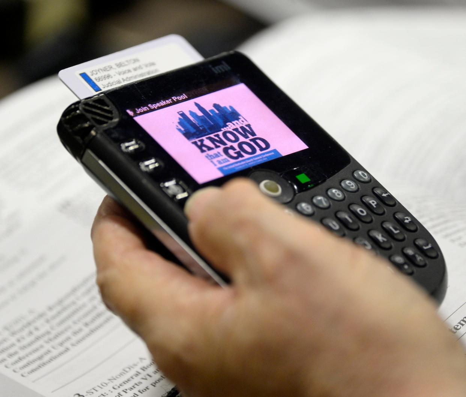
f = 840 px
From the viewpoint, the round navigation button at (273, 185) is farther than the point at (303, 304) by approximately 5.9 cm.
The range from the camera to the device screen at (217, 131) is 30.0 cm.
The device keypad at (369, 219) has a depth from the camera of 29.1 cm.
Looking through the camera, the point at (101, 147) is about 27.5 cm away.
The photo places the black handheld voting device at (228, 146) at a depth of 29.7 cm.
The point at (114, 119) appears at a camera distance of 28.5 cm.
